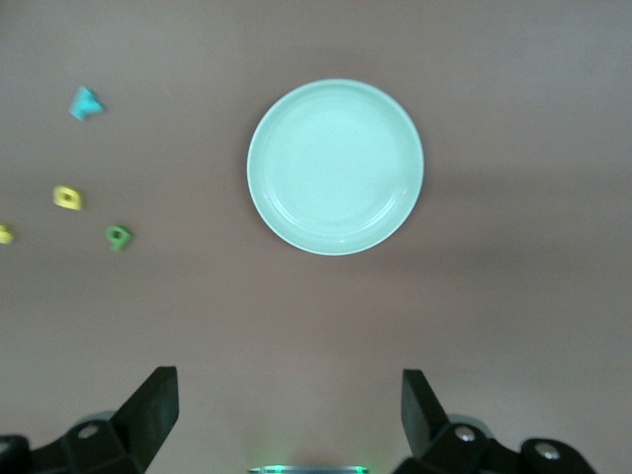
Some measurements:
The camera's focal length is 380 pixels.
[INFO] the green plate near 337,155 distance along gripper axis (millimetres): 298
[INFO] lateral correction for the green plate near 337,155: right
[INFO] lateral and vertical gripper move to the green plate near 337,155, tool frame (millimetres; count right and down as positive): 35, -123
